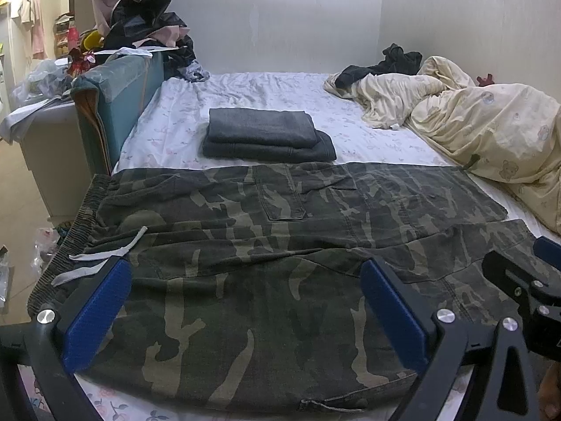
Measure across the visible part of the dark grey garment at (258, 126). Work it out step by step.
Physical span ≈ 26.7 cm
Edge pixels: (209, 124), (315, 130)
Span in pixels = √((315 - 209)² + (130 - 124)²) = 106 px
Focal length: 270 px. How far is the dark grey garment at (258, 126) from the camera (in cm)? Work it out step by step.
Distance from the camera = focal length · physical span / span in pixels = 270 · 26.7 / 106 = 68.0 cm
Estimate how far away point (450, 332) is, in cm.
5.3
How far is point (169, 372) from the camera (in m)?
0.21
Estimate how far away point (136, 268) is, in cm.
32.8
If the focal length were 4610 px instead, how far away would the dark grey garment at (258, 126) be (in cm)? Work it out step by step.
Distance from the camera = focal length · physical span / span in pixels = 4610 · 26.7 / 106 = 1161.2 cm
